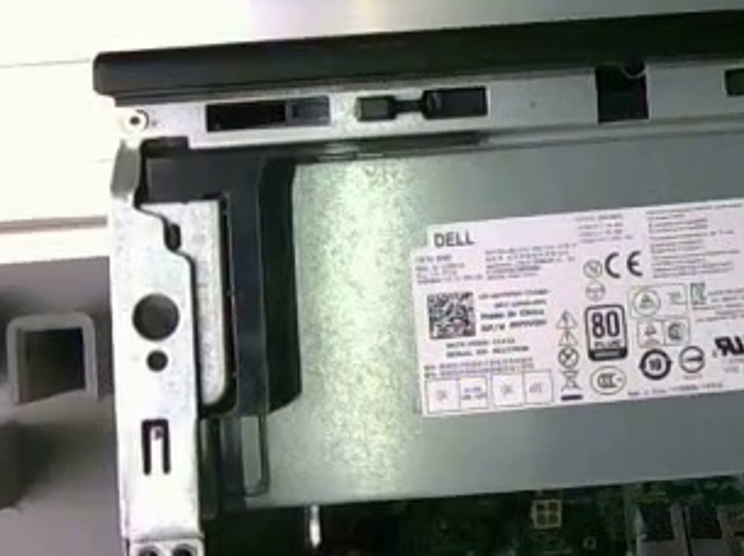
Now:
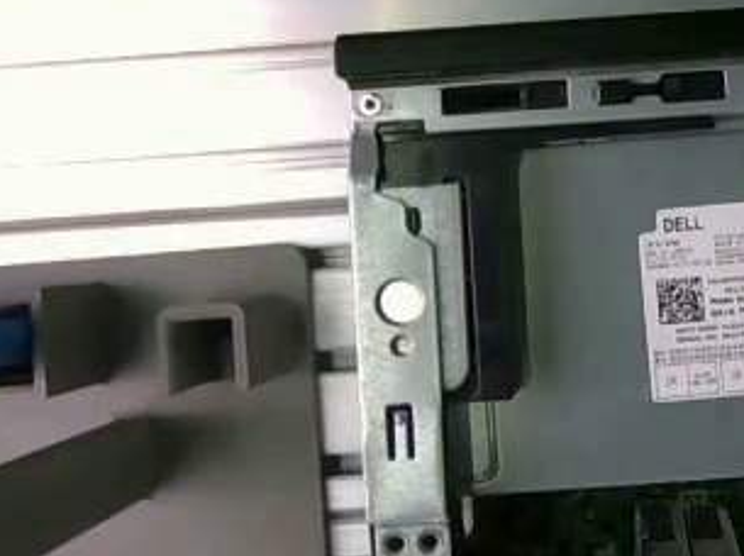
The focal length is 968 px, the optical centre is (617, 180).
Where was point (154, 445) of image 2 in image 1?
[19, 453]
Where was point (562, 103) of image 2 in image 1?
[324, 119]
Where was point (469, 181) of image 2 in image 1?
[230, 197]
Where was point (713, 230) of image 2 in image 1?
[484, 245]
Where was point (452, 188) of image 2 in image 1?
[212, 204]
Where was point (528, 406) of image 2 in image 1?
[299, 419]
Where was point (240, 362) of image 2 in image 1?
[90, 371]
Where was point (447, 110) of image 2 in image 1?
[211, 127]
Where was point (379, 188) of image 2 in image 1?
[138, 205]
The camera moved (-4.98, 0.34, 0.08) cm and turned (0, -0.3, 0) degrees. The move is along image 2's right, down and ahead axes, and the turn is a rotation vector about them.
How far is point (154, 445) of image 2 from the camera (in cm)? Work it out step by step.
Match in image 1: (19, 453)
Lens distortion: too large to triangulate
Depth by eye ≈ 36.4 cm
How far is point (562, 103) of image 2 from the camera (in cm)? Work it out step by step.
Match in image 1: (324, 119)
Lens distortion: small
Without the rotation = (324, 119) rotated by (0, 0.3, 0) degrees = (330, 119)
Disparity in x = 330 - 562 = -232 px
Pixels from centre = 330 - 617 = -287 px
Depth = (focal length * move right - pixels from centre * move ahead) / disparity = (968 * (-4.98) - (-287) * 0.08) / (-232) = (-4820.64 - (-22.96)) / (-232) = -4797.68 / (-232) = 20.7 cm
